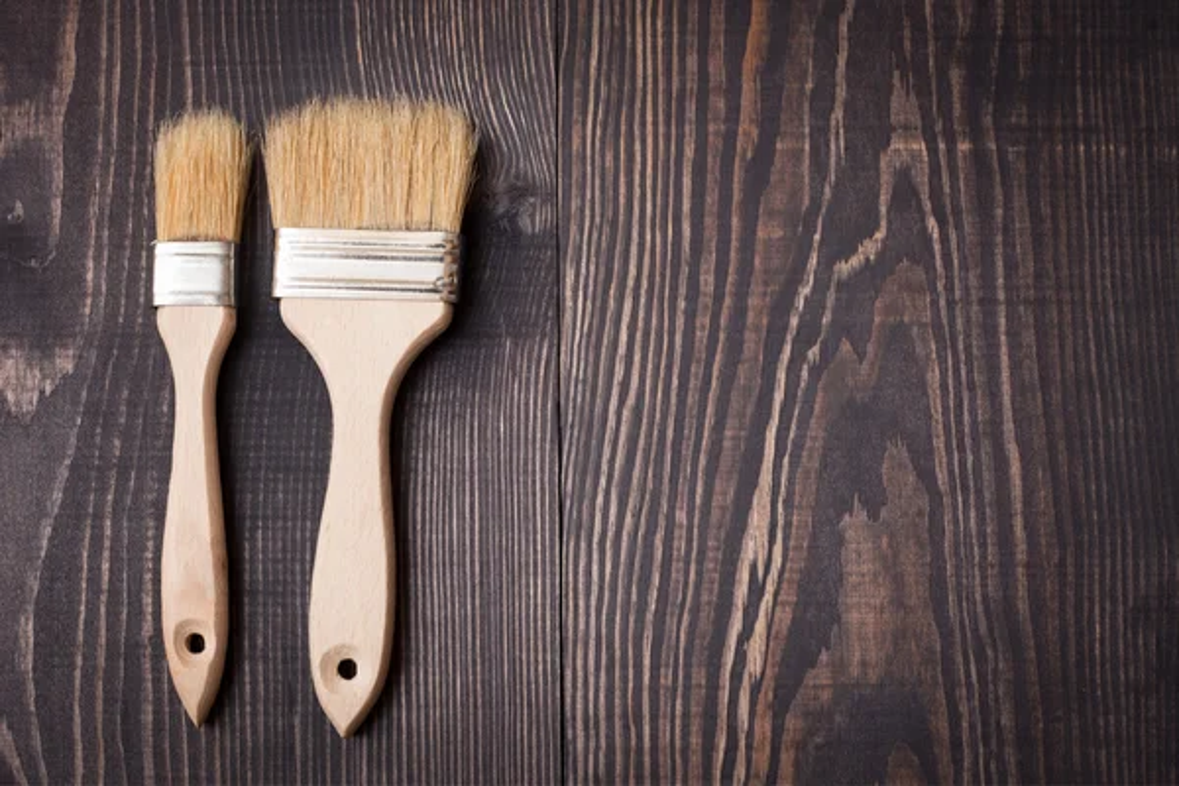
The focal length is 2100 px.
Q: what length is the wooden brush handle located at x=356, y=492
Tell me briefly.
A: Somewhere around 145 mm.
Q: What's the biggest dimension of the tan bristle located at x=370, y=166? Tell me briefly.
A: Roughly 69 mm at its longest.
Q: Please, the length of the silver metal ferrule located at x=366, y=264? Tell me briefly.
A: 60 mm or so.
